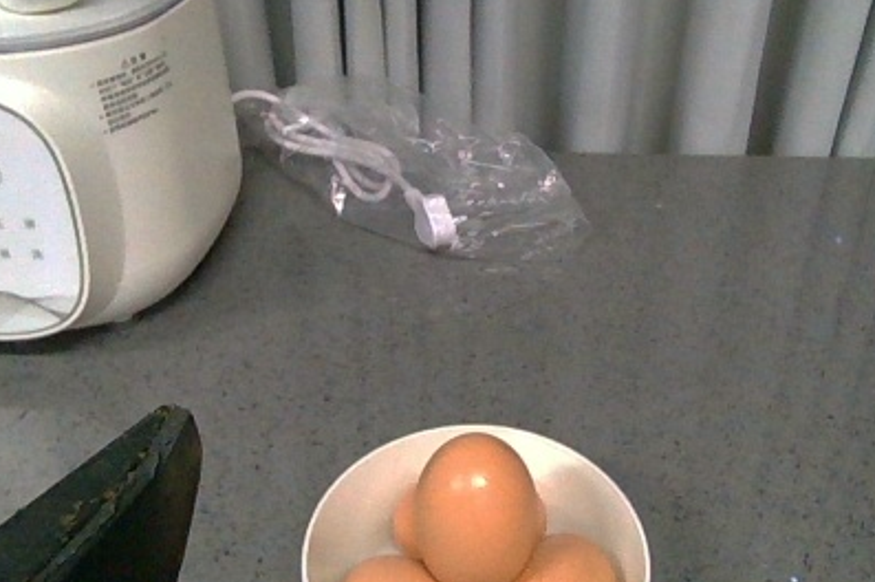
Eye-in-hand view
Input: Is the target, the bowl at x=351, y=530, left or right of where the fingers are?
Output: Left
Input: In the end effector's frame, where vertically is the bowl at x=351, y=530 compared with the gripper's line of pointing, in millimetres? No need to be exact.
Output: Down: 185 mm
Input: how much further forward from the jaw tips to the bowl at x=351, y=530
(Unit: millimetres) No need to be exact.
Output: 149 mm
